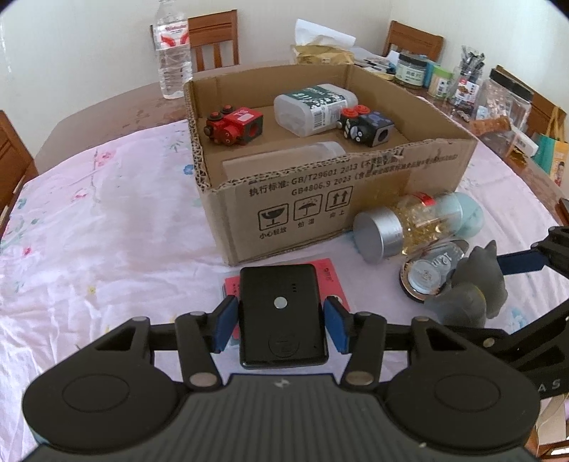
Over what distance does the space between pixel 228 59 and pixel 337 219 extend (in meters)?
1.193

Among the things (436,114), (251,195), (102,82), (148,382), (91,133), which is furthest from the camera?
(102,82)

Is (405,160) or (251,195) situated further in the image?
(405,160)

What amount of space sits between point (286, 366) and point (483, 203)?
29.0 cm

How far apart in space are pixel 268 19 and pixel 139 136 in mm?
1123

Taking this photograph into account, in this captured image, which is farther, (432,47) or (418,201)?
(432,47)

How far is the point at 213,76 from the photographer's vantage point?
0.957 ft

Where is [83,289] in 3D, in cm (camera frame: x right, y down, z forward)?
(-16.5, 4.2, 17.2)

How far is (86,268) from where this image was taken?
0.605 feet

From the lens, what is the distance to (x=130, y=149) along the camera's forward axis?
29.9 centimetres

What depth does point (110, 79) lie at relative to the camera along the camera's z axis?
0.864m

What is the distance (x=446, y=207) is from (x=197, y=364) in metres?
0.205

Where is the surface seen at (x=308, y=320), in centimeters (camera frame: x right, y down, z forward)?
(1.5, 4.7, 14.6)

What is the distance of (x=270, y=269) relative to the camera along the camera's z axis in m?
0.168

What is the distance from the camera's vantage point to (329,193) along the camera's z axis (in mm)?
170

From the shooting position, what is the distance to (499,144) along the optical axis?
0.324m

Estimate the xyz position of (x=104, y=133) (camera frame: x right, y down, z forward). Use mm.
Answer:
(-302, -180, 353)

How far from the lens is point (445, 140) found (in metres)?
0.175

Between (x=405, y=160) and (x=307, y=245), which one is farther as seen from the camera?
(x=307, y=245)

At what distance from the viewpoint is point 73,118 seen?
426 mm

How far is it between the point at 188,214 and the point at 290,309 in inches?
5.28

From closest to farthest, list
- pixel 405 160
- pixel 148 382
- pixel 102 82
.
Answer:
pixel 148 382
pixel 405 160
pixel 102 82

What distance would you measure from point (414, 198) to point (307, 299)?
115 mm
